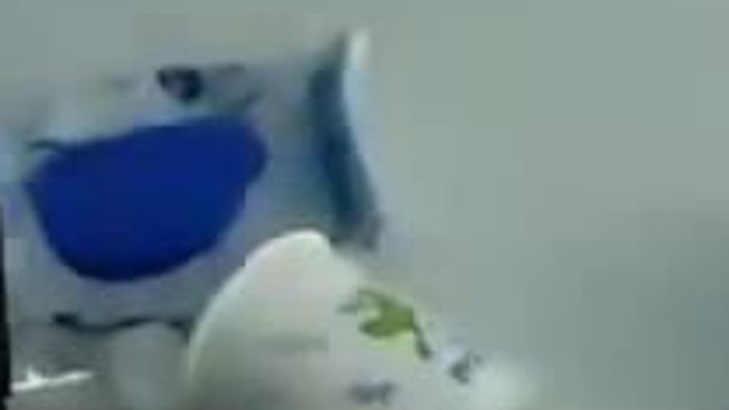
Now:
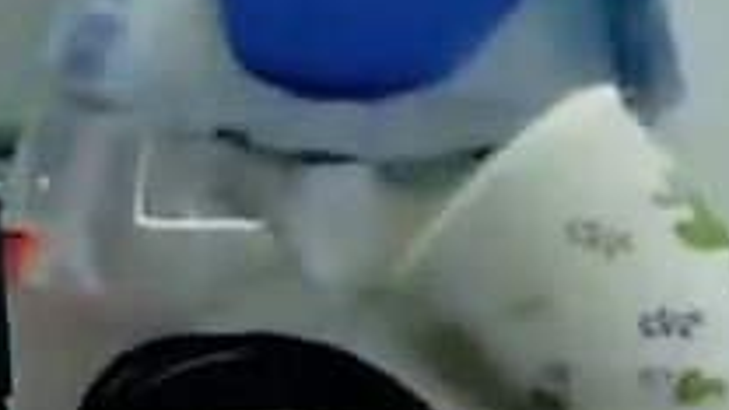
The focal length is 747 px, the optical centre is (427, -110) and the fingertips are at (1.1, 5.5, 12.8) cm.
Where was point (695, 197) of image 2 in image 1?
[386, 300]
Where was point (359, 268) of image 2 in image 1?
[176, 399]
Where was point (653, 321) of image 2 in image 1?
[353, 395]
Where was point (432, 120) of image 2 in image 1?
[208, 278]
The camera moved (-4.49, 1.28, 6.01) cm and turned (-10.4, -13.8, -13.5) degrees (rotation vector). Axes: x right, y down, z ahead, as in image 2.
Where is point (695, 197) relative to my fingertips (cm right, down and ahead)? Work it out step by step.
Match in image 1: (386, 300)
Lens distortion: too large to triangulate
Depth by eye ≈ 14.1 cm
Right of the camera ≈ 5.7 cm
Down from the camera ≈ 6.5 cm
Offset = (right, down, depth) - fingertips = (5.7, 6.5, 14.1) - (1.1, 5.5, 12.8) = (4.6, 1.0, 1.3) cm
Between the fingers? maybe
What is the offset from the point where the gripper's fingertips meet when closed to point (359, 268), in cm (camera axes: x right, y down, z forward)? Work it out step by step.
Match in image 1: (176, 399)
Lens distortion: too large to triangulate
Depth by eye ≈ 17.1 cm
Right of the camera ≈ -1.7 cm
Down from the camera ≈ 9.6 cm
Offset = (right, down, depth) - fingertips = (-1.7, 9.6, 17.1) - (1.1, 5.5, 12.8) = (-2.8, 4.1, 4.3) cm
Between the fingers? no
